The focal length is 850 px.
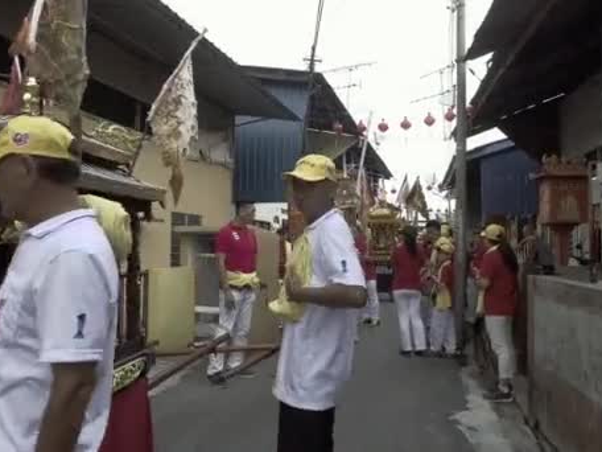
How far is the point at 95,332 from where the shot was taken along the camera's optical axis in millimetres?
2189

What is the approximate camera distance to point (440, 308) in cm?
1182

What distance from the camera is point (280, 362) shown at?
398 cm

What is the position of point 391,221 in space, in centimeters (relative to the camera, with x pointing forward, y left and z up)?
(2323, -248, 13)

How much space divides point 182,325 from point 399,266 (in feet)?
13.6

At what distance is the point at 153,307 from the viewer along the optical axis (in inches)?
329

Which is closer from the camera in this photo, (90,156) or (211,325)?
(90,156)

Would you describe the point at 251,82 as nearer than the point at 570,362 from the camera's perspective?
No

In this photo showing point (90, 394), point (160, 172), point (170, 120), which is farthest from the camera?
point (160, 172)

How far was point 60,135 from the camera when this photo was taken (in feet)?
7.71

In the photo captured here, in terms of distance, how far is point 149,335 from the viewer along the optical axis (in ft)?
26.6

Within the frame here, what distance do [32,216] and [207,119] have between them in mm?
16242

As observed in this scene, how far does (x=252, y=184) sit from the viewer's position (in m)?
21.9

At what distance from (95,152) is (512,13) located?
8.14 metres

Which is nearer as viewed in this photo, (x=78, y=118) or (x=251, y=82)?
(x=78, y=118)

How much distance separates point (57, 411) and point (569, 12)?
1043 centimetres

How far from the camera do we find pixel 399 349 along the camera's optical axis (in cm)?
1243

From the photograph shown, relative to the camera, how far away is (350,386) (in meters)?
9.30

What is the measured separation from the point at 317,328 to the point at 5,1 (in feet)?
24.8

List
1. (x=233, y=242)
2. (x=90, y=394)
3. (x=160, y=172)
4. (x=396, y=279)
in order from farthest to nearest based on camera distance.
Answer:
(x=160, y=172) > (x=396, y=279) > (x=233, y=242) > (x=90, y=394)

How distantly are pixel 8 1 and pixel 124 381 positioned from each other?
681 cm

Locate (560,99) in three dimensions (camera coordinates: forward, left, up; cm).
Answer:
(1853, -568, 276)

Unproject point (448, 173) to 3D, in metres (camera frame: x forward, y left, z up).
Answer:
(33.51, -5.82, 2.06)
